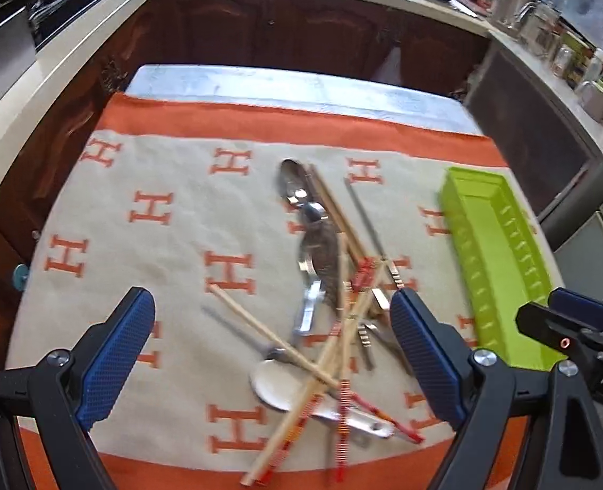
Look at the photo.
Question: Now find how far the green tray located at <494, 255> is from the orange-bordered cloth located at <176, 234>.
A. 38.9 cm B. 19.6 cm
Answer: A. 38.9 cm

Question: how far apart the metal chopstick located at <370, 228> and point <193, 264>
A. 33.5 cm B. 19.5 cm
Answer: B. 19.5 cm

Question: How much distance separates the camera from the green tray located at <494, 255>?
A. 17.5 cm B. 8.0 cm C. 38.0 cm
Answer: C. 38.0 cm

Question: Compute the depth of the metal chopstick located at <370, 228> in camera coordinates.
A. 62.1 cm B. 36.5 cm C. 105.5 cm D. 21.5 cm
Answer: B. 36.5 cm

